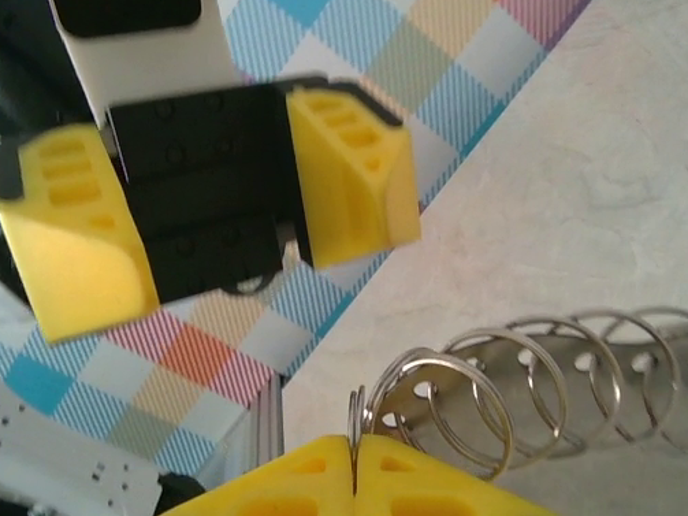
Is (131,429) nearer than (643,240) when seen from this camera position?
No

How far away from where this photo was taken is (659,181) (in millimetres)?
393

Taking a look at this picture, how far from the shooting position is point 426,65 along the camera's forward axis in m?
0.707

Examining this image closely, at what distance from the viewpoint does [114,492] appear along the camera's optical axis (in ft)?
1.605

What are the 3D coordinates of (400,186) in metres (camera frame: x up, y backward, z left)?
(0.017, -0.130, -0.014)

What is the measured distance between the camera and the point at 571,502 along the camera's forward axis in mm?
306

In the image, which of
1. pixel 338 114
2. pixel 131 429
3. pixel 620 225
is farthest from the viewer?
pixel 131 429

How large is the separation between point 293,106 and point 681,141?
1.176ft

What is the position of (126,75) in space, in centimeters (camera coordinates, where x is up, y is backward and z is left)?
(5.6, -16.4, 6.6)

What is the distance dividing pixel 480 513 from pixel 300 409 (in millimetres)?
660

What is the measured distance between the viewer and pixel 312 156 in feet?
0.506

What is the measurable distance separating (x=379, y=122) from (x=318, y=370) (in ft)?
1.970

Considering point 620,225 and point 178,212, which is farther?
point 620,225

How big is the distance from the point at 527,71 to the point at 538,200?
30.4 cm

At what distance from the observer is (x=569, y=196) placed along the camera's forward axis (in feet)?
1.551

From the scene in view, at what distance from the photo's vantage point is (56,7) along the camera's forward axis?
0.484 ft

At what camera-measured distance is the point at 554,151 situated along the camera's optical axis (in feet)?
1.744
